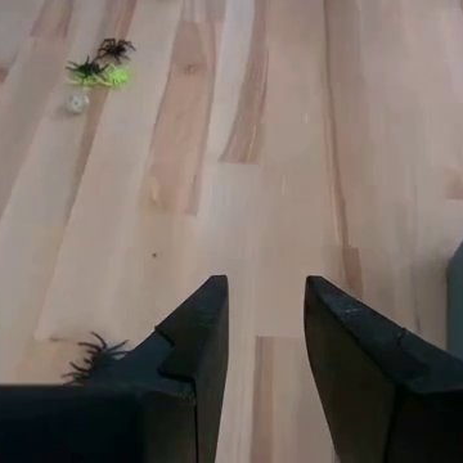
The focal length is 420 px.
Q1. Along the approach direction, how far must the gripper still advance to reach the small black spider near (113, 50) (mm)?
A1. About 306 mm.

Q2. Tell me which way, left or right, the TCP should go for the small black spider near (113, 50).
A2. I'd say left.

